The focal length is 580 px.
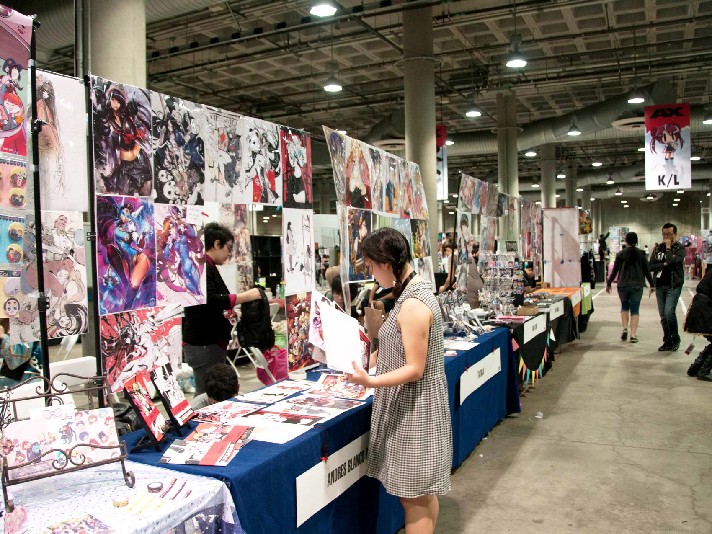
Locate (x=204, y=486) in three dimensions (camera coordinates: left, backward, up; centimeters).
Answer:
(42, -163, -61)

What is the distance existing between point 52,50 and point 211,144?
8.09m

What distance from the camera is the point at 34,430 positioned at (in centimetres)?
153

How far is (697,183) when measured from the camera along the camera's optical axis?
29.9 metres

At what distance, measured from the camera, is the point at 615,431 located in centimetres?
463

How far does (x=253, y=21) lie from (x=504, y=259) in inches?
285

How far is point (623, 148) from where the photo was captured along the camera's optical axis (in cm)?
2309

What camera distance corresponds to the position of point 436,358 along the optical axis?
2.21 meters

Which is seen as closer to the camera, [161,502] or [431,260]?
[161,502]

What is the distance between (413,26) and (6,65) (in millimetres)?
7460

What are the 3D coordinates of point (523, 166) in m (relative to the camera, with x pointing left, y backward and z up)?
(-7.55, -26.33, 4.54)

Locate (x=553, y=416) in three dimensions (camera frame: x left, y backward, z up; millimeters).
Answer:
(-1704, -5044, -1296)

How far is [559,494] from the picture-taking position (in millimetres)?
3461

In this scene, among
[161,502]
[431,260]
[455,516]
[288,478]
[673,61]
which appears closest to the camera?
[161,502]

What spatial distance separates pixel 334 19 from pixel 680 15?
6.31 metres

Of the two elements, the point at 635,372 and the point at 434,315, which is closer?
the point at 434,315

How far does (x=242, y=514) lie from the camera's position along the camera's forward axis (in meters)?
1.71

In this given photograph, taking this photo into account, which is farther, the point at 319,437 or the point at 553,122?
the point at 553,122

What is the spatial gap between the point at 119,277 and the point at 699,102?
19.4 meters

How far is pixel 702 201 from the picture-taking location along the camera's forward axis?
32503mm

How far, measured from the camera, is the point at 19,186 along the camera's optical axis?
1928 millimetres

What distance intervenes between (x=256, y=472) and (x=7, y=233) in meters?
1.13

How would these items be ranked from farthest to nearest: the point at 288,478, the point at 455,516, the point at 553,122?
1. the point at 553,122
2. the point at 455,516
3. the point at 288,478
